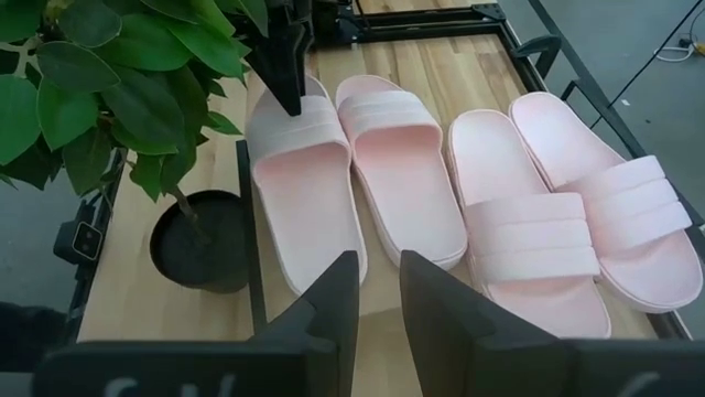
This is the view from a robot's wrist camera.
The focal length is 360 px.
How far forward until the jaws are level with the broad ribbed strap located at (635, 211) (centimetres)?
Around 19.0 cm.
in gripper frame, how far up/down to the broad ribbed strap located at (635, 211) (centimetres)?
Down 6.1 cm.
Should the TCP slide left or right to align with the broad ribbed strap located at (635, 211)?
Right.
